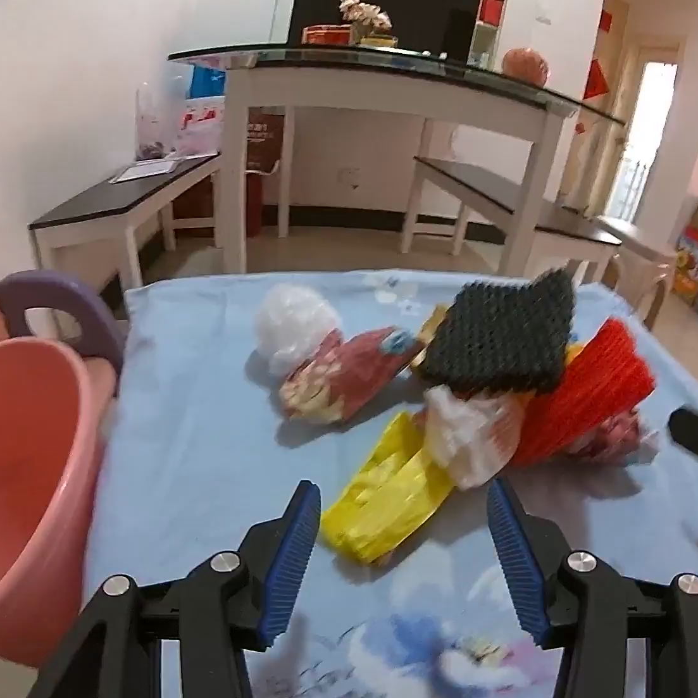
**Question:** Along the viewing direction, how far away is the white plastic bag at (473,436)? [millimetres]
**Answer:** 174 mm

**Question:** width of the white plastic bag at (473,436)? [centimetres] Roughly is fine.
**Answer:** 5 cm

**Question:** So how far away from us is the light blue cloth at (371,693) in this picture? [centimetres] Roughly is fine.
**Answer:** 12 cm

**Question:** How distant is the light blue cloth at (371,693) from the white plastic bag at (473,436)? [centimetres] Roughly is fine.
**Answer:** 12 cm

